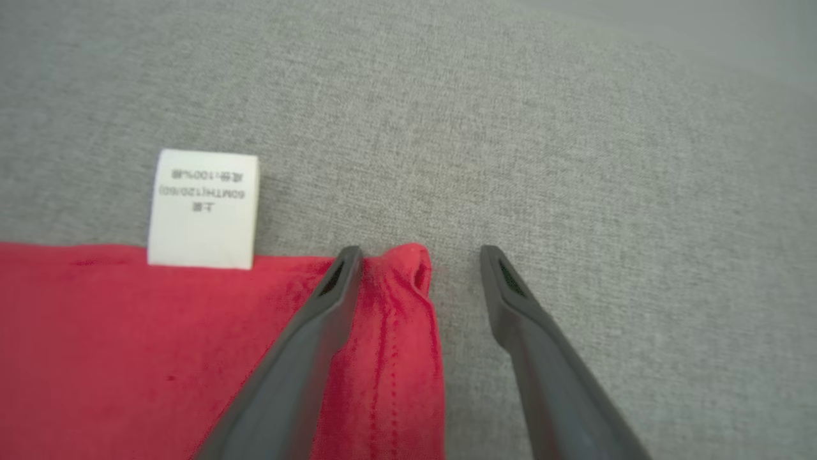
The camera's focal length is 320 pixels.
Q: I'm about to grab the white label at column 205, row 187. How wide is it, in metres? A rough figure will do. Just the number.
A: 0.03
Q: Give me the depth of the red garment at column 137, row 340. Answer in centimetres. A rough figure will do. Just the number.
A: 8
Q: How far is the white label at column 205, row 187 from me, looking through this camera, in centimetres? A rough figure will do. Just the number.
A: 9
